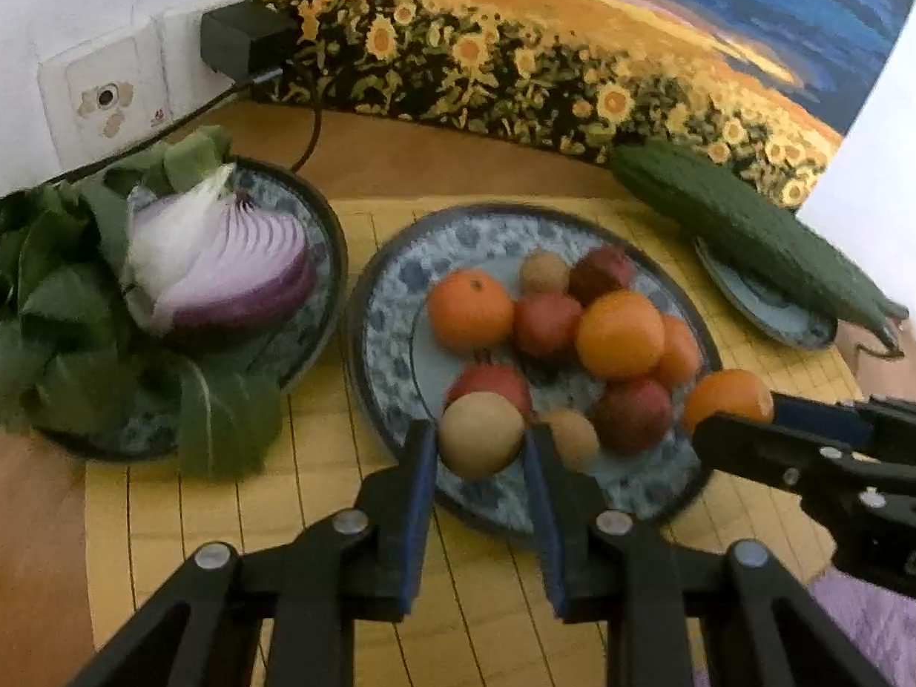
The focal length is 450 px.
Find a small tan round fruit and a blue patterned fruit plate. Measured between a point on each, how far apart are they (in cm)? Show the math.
Small tan round fruit: at (479, 433), depth: about 11.6 cm
Blue patterned fruit plate: at (401, 376), depth: about 17.8 cm
Gap across the image: about 3.1 cm
Depth gap = 17.8 - 11.6 = 6.2 cm
Distance = sqrt(gap across the image^2 + depth gap^2) = sqrt(3.1^2 + 6.2^2) = 6.9 cm
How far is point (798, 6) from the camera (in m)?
0.207
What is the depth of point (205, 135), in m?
0.180
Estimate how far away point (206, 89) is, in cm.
26.7
